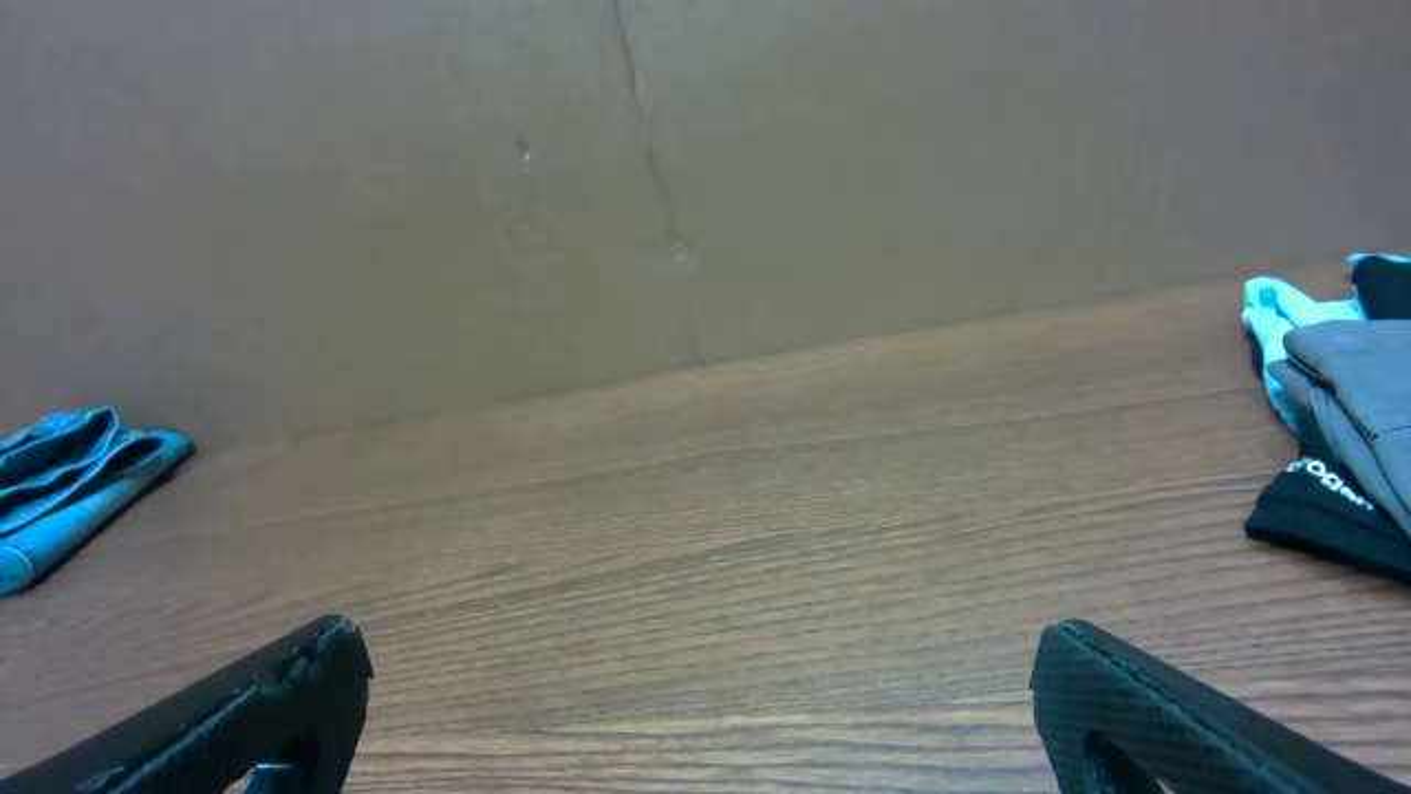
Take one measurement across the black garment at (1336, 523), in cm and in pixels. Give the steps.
True size ~ 3.3 cm
Edge pixels: (1326, 557), (1349, 481)
Apparent size = sqrt((1349 - 1326)**2 + (557 - 481)**2) = 79 px
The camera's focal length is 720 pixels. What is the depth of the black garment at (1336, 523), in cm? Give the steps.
Depth = focal length * true size / apparent size = 720 * 3.3 / 79 = 30.1 cm
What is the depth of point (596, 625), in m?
0.377
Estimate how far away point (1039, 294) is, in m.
0.587
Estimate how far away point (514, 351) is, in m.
0.657
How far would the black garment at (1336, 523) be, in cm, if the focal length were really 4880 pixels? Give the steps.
Depth = focal length * true size / apparent size = 4880 * 3.3 / 79 = 203.8 cm
